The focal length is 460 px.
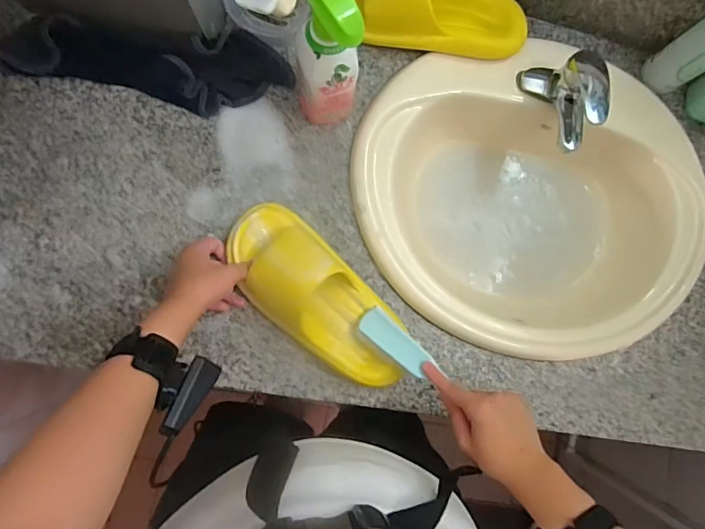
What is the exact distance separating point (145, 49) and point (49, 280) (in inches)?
11.60

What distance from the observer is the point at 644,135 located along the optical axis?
665 millimetres

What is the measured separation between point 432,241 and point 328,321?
21.9 centimetres

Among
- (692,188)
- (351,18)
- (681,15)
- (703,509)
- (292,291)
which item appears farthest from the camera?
(703,509)

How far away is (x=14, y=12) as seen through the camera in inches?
22.59

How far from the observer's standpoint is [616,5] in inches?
23.16

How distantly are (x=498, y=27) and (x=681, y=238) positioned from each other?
0.410m

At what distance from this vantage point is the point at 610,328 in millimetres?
636

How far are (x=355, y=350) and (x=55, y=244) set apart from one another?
0.376m

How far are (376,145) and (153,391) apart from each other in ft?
1.275

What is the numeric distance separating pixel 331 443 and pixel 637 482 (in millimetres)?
970

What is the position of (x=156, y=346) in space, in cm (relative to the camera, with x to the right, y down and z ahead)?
(-17.0, 7.2, 43.0)

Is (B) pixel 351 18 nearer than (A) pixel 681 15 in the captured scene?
Yes

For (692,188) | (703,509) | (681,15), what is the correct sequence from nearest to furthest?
(681,15) < (692,188) < (703,509)

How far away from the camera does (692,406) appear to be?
632 mm

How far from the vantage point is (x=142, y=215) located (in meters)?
0.594

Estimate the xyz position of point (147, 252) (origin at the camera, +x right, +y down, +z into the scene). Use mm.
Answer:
(-245, -16, 590)

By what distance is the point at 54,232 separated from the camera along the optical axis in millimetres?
586

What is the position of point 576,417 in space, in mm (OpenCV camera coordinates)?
(311, 211, 616)

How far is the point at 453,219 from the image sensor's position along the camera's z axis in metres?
0.710

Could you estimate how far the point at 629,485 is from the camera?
107.2 cm

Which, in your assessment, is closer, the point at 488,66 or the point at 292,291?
the point at 292,291

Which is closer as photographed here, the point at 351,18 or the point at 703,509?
the point at 351,18
